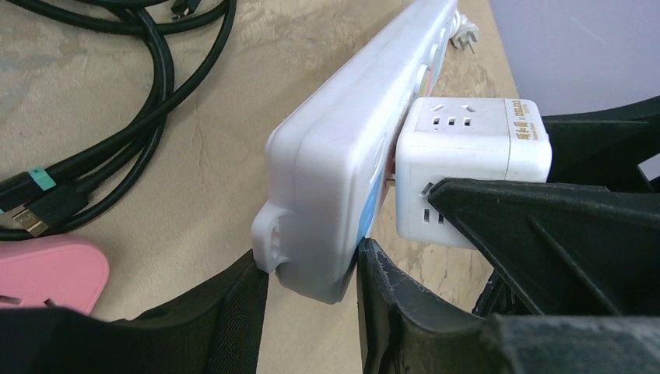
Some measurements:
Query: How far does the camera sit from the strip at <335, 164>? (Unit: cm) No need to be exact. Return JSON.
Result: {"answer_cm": 9}
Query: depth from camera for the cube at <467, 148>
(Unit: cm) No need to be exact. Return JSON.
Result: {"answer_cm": 13}
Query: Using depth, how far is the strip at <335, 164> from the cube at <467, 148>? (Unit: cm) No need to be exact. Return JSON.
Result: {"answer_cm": 6}
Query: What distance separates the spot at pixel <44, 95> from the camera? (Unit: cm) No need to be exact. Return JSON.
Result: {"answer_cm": 16}
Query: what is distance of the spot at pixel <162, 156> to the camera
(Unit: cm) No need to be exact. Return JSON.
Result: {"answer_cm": 19}
